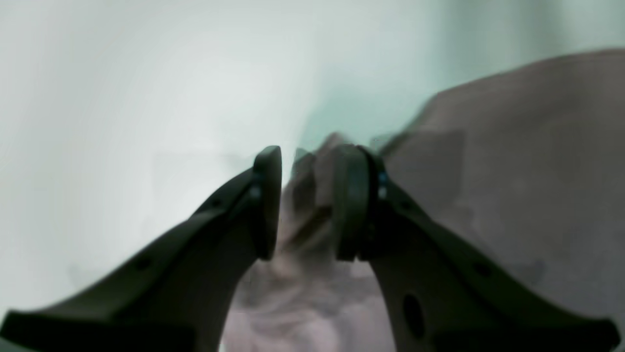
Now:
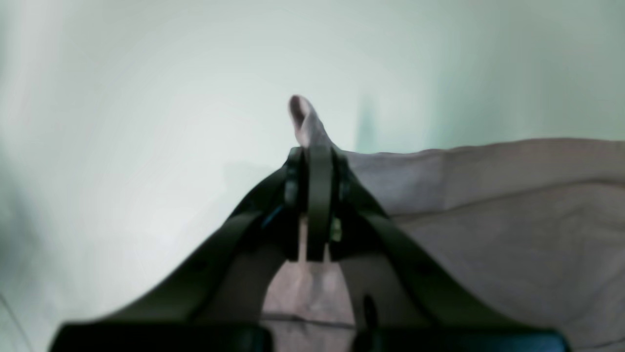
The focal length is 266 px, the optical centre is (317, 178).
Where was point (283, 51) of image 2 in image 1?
[190, 43]
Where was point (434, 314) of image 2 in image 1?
on the gripper
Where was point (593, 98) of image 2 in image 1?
out of view
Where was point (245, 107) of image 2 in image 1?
[166, 157]
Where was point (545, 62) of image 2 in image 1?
out of view
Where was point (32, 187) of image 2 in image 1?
out of view
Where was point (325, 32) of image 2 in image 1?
out of view
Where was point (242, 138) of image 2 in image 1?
[179, 204]
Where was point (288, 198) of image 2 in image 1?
on the gripper
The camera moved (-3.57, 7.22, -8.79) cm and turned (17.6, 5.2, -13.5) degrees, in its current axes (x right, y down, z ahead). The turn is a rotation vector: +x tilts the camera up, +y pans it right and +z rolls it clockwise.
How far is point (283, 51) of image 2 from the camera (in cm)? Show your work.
In image 1: (190, 43)
Lens distortion: small
With the camera's turn undone = (190, 43) rotated by (-17.6, -5.2, 13.5) degrees = (200, 105)
Parallax in x = 200 - 283 = -83 px
Pixels from centre = 200 - 317 = -117 px
Depth = (focal length · move right - pixels from centre · move ahead) / parallax = (266 · (-3.57) - (-117) · (-8.79)) / (-83) = (-949.62 - 1028.43) / (-83) = -1978.05 / (-83) = 23.8 cm
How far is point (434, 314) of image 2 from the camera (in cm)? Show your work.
In image 1: it moves with the camera, so can't triangulate
Estimated depth ≈ 5.0 cm
